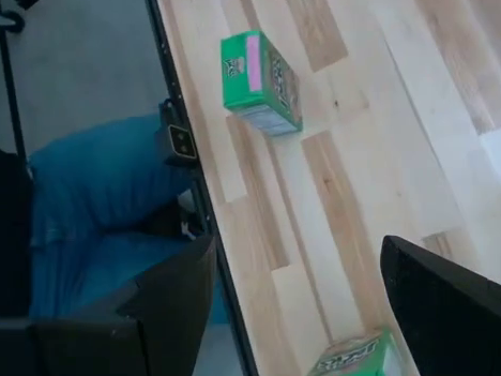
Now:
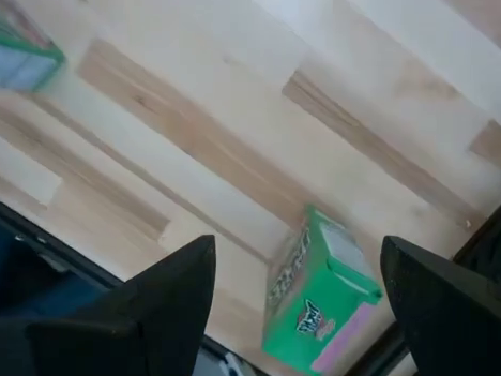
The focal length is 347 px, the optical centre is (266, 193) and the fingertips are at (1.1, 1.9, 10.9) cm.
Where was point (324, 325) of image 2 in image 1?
out of view
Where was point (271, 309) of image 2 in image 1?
[317, 372]
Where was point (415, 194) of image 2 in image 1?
out of view
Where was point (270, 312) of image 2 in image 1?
[315, 373]
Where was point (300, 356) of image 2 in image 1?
out of view
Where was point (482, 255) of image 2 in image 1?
out of view
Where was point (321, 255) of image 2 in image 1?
[375, 364]
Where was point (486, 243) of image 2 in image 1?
out of view
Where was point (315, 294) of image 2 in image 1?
out of view
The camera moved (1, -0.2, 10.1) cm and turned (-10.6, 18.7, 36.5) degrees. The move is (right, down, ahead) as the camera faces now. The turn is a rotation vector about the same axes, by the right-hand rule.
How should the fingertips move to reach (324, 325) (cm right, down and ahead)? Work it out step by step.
Same point in image 1: out of view, so can't triangulate
Depth by eye ≈ 20.0 cm
Right of the camera = (x - centre x) × depth / focal length = (324 - 266) × 20.0 / 347 = 3.3 cm
Down from the camera = (y - centre y) × depth / focal length = (325 - 193) × 20.0 / 347 = 7.6 cm
Offset = (right, down, depth) - fingertips = (3.3, 7.6, 20.0) - (1.1, 1.9, 10.9) = (2.2, 5.7, 9.1) cm
Is that point where the fingertips would close? no
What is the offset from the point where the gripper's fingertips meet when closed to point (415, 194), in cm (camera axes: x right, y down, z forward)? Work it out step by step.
Same point in image 1: out of view, so can't triangulate
Depth by eye ≈ 31.3 cm
Right of the camera = (x - centre x) × depth / focal length = (415 - 266) × 31.3 / 347 = 13.4 cm
Down from the camera = (y - centre y) × depth / focal length = (194 - 193) × 31.3 / 347 = 0.1 cm
Offset = (right, down, depth) - fingertips = (13.4, 0.1, 31.3) - (1.1, 1.9, 10.9) = (12.3, -1.8, 20.4) cm
Is that point where the fingertips would close? no
